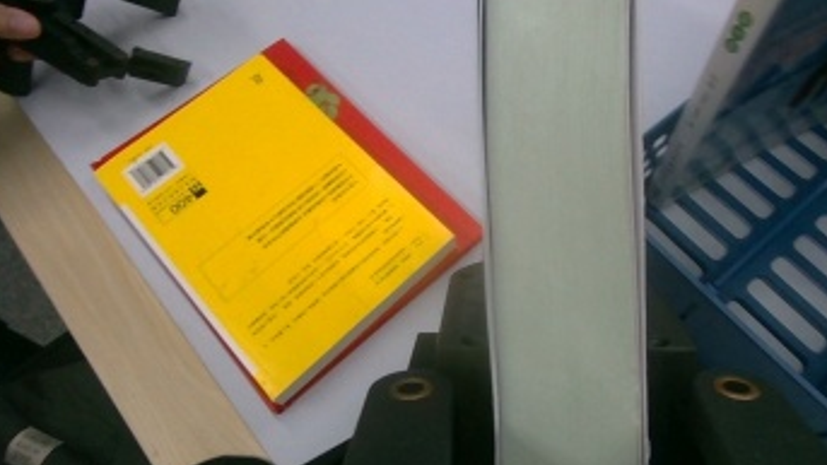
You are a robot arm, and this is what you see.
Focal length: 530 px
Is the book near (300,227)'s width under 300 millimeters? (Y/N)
Y.
